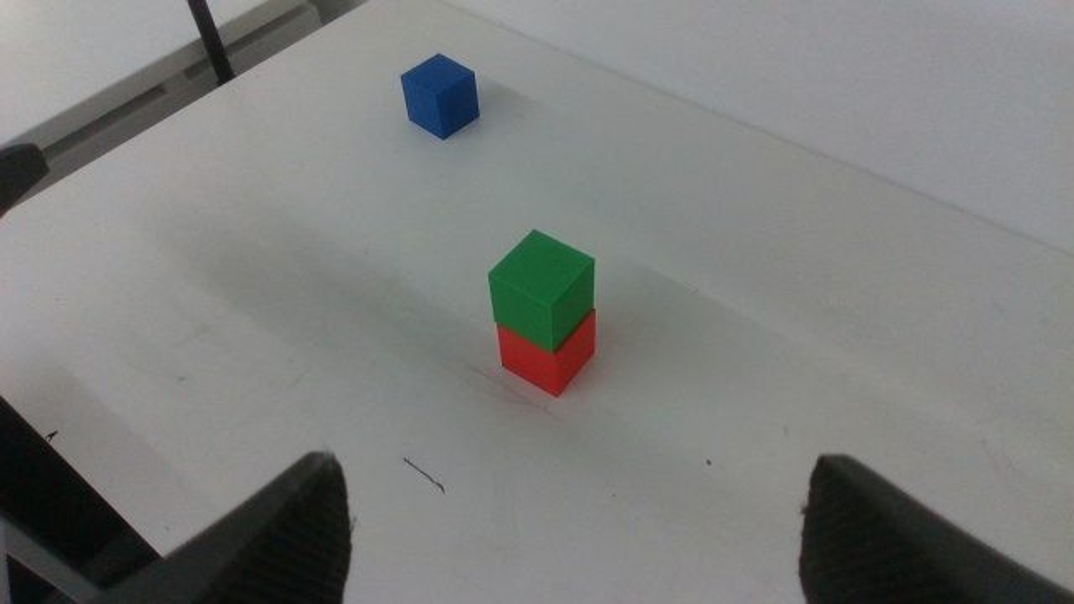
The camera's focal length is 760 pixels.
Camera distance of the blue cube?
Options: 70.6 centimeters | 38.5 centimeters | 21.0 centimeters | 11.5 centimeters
70.6 centimeters

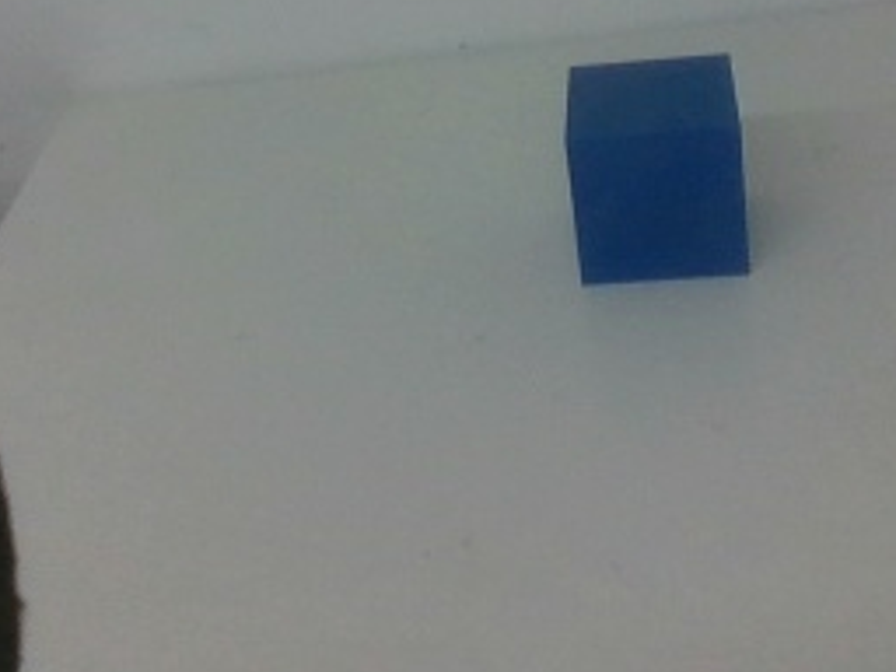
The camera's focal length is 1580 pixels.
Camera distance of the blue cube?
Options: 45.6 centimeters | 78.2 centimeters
45.6 centimeters

